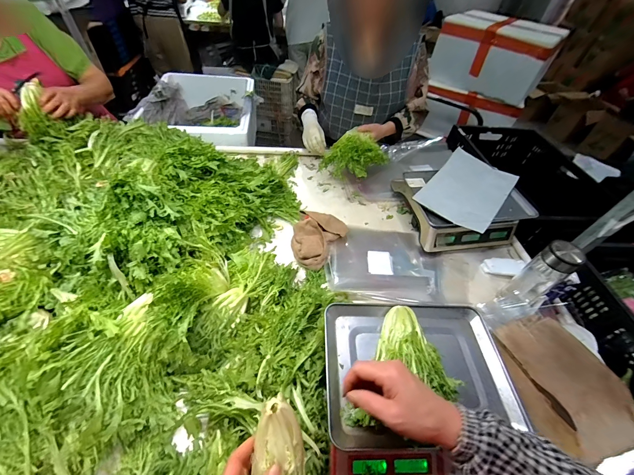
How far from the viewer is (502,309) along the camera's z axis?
2.206 ft

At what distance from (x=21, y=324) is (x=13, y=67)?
0.924 meters

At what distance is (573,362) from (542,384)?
0.245 ft

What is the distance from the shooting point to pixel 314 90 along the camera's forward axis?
104.7 centimetres

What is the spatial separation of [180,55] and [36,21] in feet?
5.002

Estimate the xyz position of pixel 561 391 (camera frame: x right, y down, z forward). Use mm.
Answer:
(493, 312, 560)

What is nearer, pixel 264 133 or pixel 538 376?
pixel 538 376

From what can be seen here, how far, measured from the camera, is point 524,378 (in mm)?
535

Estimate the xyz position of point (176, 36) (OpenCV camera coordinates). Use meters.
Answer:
(-1.082, -1.554, 2.140)

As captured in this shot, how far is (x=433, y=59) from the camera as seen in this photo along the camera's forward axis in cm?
190.8

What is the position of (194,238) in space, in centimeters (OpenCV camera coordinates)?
(-26.8, 0.3, 60.6)

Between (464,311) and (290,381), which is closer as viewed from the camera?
(290,381)

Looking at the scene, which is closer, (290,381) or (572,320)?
(290,381)

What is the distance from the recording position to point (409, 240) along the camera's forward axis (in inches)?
33.40

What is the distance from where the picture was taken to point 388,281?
0.710 m

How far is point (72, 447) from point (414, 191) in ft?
2.938

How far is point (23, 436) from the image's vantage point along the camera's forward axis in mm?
425

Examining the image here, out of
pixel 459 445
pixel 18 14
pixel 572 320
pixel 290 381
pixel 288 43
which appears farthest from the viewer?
pixel 288 43

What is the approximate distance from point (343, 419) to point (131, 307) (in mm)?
437

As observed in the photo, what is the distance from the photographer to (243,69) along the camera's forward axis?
220.0 centimetres

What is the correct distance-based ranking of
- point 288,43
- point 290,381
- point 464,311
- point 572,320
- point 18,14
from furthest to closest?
1. point 288,43
2. point 18,14
3. point 572,320
4. point 464,311
5. point 290,381

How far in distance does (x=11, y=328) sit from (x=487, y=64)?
2.224 meters

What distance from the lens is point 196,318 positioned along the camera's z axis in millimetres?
544
